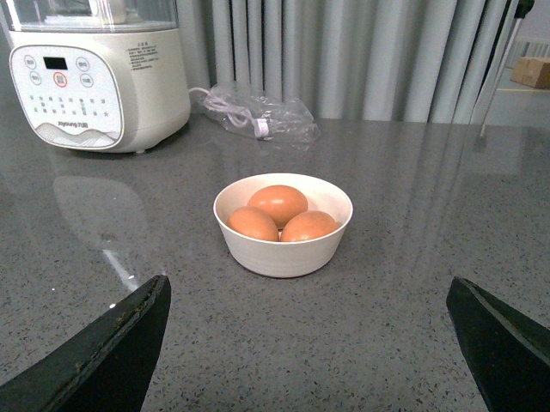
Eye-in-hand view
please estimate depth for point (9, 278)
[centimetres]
28.1 cm.
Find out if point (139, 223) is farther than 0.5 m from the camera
No.
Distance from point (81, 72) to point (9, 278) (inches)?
10.7 in.
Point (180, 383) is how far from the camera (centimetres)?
20.4 cm.
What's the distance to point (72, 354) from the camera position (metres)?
0.066 m.
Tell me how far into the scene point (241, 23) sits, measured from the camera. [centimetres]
62.7 cm.
